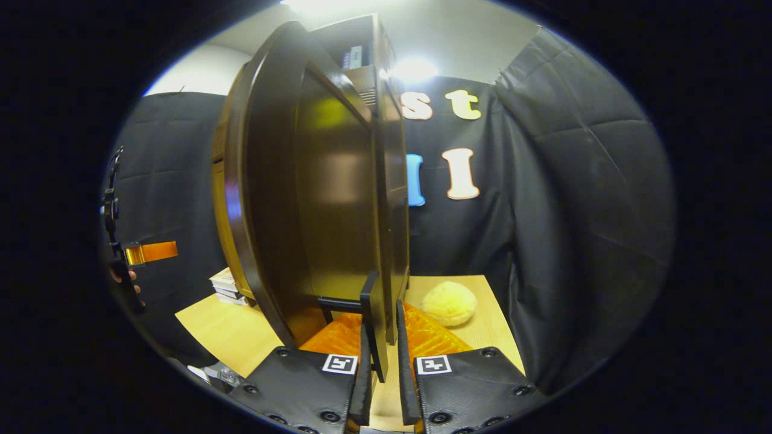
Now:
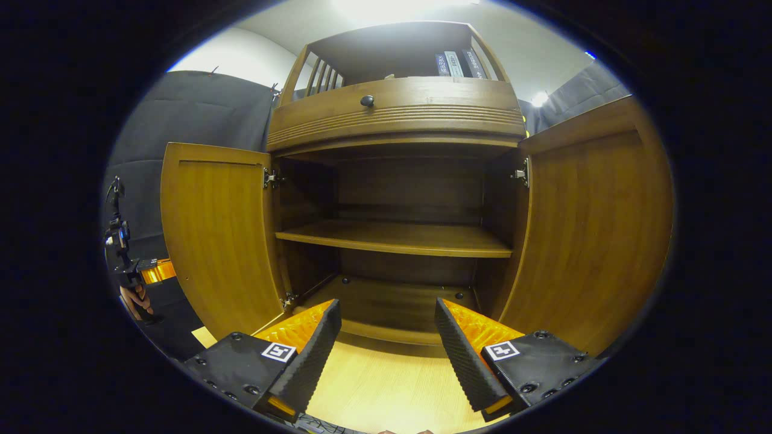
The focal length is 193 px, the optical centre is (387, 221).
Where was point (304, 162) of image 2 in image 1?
hidden
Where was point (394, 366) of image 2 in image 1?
hidden
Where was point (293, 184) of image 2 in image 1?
hidden
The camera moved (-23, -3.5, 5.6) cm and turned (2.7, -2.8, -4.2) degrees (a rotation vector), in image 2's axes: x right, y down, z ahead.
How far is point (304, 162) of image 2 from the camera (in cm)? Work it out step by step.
Match in image 1: hidden, so can't triangulate
Estimated depth: about 48.9 cm
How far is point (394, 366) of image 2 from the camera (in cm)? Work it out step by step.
Match in image 1: hidden, so can't triangulate
Estimated depth: about 37.8 cm
